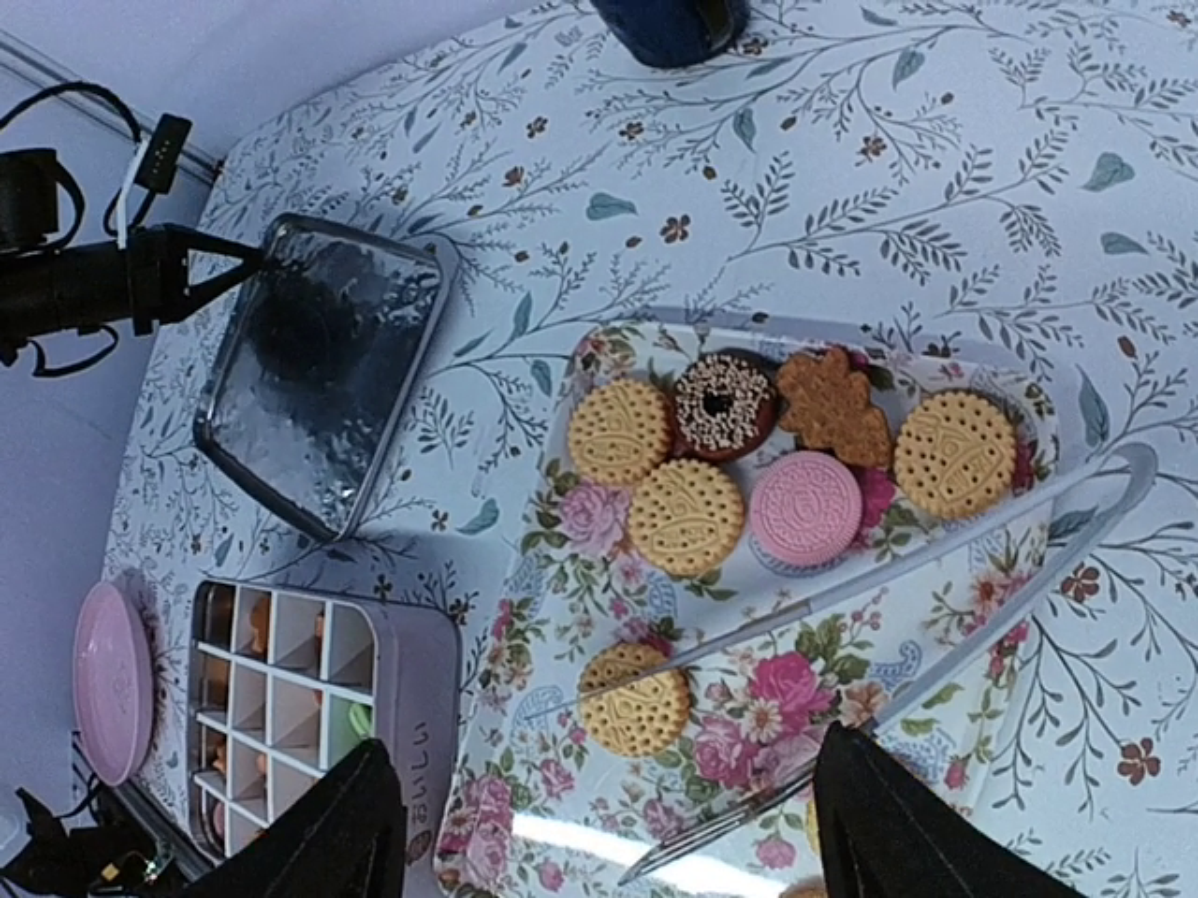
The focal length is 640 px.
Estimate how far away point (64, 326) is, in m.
0.316
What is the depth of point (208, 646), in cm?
32.9
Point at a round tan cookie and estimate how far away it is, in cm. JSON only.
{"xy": [687, 506], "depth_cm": 25.3}
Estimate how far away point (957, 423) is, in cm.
21.1
